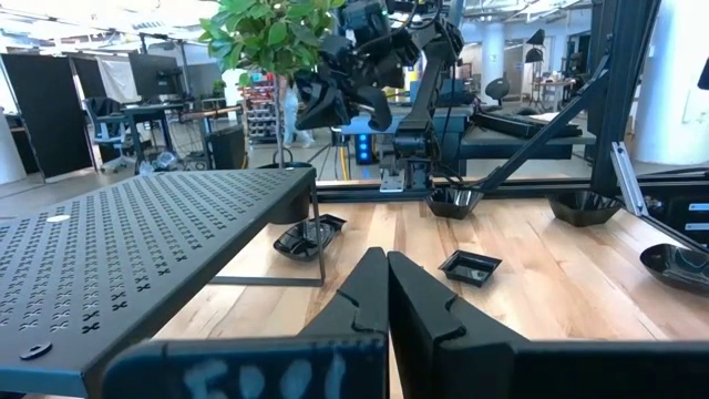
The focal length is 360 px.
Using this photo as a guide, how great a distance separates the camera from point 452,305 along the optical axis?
0.071 meters

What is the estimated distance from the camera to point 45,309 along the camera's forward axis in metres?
0.165

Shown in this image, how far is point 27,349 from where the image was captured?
139 mm

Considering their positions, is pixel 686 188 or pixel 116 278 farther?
pixel 686 188

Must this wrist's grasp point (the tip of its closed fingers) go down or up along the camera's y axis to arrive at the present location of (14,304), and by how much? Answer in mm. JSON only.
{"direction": "down", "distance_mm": 30}

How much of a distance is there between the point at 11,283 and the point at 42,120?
14.176 feet

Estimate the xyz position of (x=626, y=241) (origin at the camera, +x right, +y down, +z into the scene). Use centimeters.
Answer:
(39.2, 5.6, 51.8)

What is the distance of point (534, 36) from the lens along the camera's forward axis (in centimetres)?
333.6

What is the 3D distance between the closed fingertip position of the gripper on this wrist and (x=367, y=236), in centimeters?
47.6

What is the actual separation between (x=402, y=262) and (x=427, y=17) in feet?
2.147

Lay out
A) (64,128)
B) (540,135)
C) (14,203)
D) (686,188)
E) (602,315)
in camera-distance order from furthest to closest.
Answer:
1. (64,128)
2. (14,203)
3. (686,188)
4. (540,135)
5. (602,315)

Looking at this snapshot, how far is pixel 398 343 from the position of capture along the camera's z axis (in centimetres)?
8.7

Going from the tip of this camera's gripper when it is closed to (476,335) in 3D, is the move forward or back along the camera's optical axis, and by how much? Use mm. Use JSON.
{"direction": "back", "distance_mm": 50}

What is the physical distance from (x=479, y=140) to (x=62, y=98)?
4.123m

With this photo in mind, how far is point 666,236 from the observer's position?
1.719ft

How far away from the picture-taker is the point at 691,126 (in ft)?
10.284

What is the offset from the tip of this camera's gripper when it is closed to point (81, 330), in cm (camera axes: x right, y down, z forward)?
(-12.6, 3.5, 4.0)

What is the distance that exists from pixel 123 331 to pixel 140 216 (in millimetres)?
166

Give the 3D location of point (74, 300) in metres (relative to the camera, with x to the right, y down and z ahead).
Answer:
(-0.137, 0.048, 0.172)

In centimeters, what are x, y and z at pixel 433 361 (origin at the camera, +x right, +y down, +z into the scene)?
(1.3, 2.8, 6.3)

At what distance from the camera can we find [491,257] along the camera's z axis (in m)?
0.471

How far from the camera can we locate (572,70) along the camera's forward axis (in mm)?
3296

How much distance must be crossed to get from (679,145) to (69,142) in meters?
5.826

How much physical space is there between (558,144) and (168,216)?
2.910 ft

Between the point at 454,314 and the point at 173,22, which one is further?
the point at 173,22

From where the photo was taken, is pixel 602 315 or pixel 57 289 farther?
pixel 602 315

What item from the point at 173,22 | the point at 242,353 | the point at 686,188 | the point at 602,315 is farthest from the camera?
the point at 173,22
